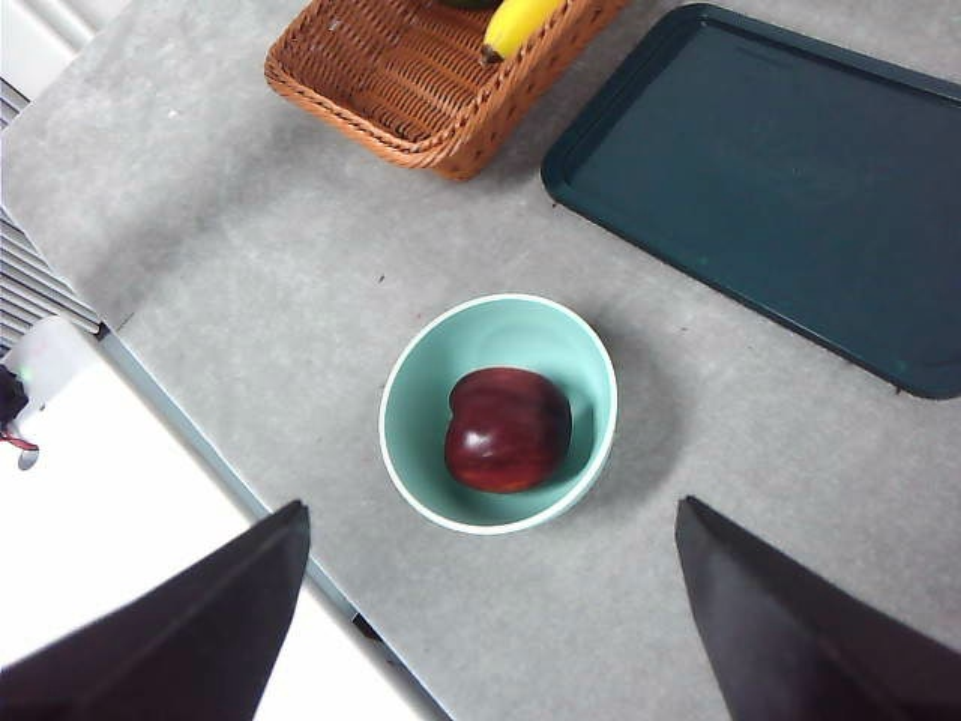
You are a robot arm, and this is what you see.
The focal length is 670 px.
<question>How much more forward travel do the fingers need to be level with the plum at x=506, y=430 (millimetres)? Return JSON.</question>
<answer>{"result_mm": 183}</answer>
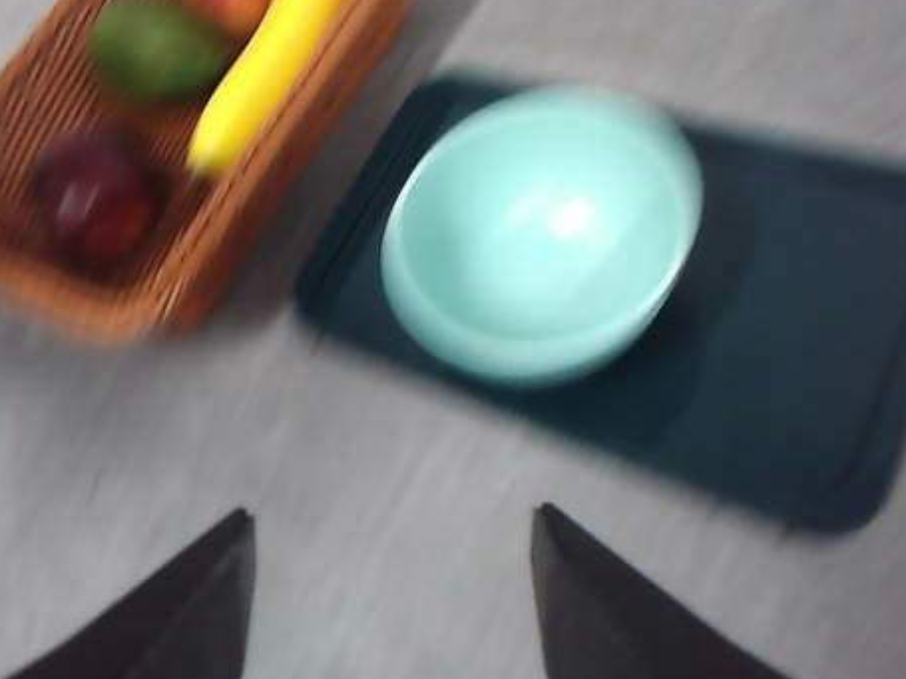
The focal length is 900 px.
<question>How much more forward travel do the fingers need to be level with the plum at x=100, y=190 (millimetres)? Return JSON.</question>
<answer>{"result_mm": 332}</answer>
